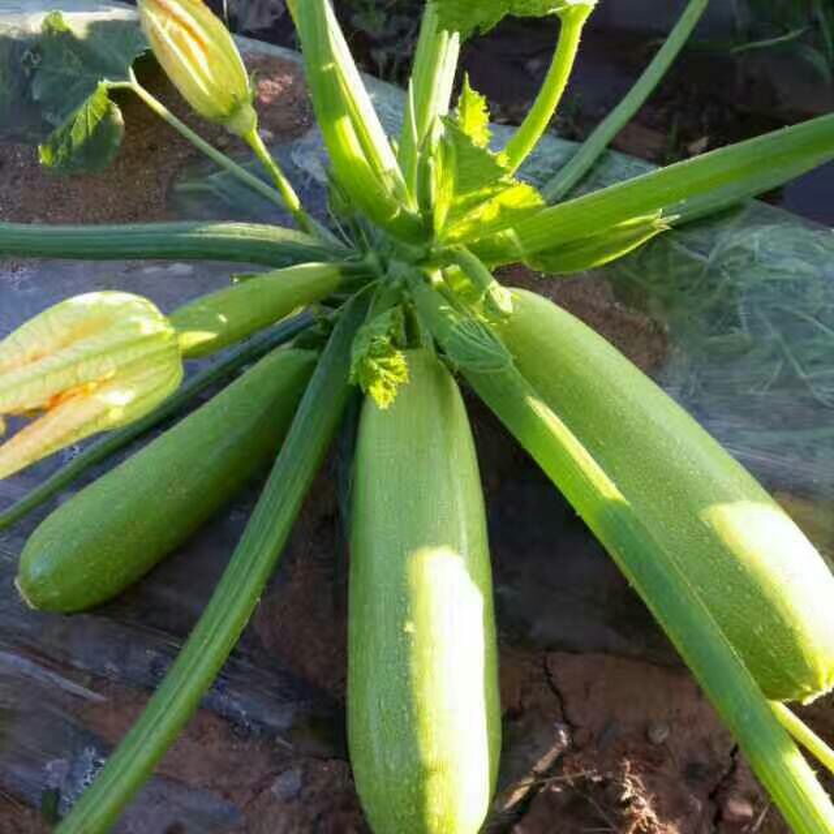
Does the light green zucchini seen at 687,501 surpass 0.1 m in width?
no

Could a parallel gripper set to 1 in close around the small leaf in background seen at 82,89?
no

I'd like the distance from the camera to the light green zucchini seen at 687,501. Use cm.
about 82 cm

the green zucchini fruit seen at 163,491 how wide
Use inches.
about 2 in

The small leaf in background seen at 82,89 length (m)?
about 0.09 m

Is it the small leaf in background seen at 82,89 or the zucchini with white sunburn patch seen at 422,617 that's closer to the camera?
the zucchini with white sunburn patch

